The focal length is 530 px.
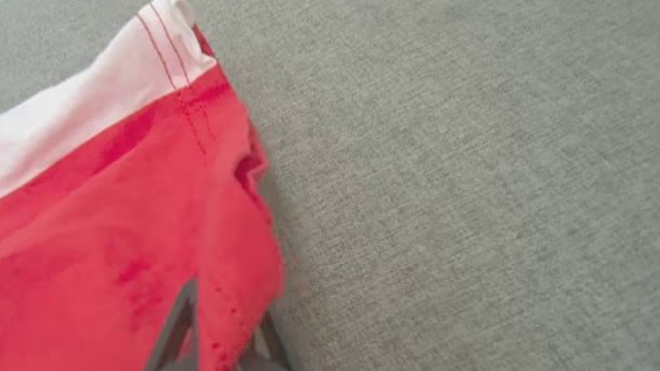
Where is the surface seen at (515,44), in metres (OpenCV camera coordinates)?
(0.056, -0.042, 0.183)

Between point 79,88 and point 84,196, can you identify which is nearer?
point 84,196

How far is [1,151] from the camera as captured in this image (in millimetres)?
175

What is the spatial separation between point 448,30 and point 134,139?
0.112 m

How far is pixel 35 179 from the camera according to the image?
0.176m

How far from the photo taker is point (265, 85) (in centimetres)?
19.6

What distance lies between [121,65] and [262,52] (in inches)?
2.10

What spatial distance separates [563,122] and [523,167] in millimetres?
19

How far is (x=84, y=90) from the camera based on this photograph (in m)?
0.181

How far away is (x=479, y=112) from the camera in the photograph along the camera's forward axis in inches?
6.61

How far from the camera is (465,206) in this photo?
0.148m

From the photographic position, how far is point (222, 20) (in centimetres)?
23.0

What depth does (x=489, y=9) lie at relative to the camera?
0.197 metres

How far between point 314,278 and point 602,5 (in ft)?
0.411

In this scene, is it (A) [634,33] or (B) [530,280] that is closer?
(B) [530,280]

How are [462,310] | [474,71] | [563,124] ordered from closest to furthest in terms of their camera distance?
[462,310] → [563,124] → [474,71]

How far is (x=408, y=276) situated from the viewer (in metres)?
0.137

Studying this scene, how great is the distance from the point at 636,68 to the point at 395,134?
0.067 m

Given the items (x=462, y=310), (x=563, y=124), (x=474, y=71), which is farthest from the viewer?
(x=474, y=71)

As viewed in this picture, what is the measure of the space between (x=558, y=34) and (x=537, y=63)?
14mm

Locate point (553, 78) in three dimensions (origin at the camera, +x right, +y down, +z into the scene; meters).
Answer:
(0.063, -0.030, 0.171)

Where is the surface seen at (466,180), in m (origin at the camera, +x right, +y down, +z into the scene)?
(0.036, -0.001, 0.153)
